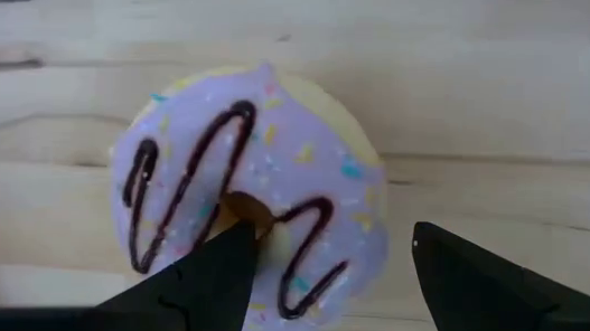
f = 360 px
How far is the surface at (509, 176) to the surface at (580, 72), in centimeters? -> 3.6
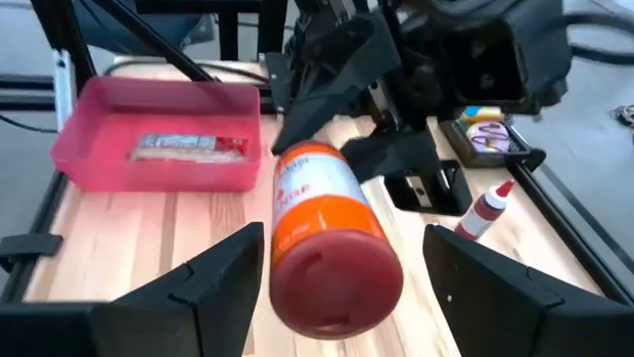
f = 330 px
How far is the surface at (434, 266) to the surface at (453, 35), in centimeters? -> 13.3
